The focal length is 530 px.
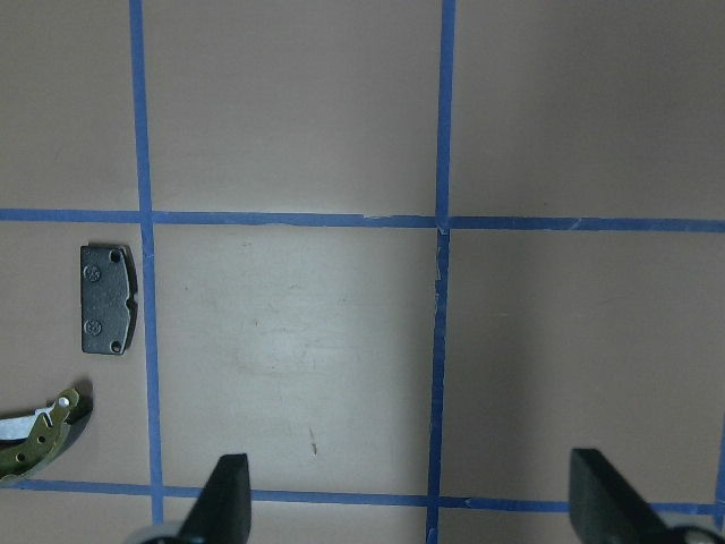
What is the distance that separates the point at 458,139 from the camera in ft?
1.334

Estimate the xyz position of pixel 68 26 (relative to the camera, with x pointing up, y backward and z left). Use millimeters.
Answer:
(193, -407, 231)

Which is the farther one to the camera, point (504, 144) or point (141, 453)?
point (141, 453)

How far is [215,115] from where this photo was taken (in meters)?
0.412

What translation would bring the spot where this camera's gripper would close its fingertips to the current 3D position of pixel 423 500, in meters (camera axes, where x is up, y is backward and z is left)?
(-0.136, -0.288, -0.037)

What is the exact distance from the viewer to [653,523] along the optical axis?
0.361ft

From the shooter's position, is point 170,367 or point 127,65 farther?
point 170,367

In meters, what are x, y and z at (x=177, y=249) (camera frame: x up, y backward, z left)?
(0.020, -0.428, 0.153)

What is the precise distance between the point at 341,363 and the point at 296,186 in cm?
14.9

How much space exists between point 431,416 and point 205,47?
34.5 centimetres

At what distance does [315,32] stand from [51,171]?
239 millimetres

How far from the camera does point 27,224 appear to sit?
430mm

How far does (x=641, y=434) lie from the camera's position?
1.422ft

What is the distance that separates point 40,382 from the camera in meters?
0.449

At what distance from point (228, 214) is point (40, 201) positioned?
15.5 centimetres

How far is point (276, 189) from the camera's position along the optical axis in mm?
418

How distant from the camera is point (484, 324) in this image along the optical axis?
0.426 meters

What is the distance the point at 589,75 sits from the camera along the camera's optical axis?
0.396m

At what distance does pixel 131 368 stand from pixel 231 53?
0.270 metres

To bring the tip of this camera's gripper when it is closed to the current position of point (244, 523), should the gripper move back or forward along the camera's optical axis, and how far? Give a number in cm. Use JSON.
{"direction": "back", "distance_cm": 2.1}

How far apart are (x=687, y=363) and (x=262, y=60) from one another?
0.414 meters

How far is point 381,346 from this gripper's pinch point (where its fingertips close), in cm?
27.2

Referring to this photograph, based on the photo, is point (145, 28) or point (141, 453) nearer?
point (145, 28)

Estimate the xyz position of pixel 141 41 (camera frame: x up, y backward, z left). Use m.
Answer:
(0.180, -0.406, 0.174)

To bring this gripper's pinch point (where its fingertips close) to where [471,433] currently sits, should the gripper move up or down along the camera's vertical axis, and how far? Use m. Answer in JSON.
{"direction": "down", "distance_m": 0.076}
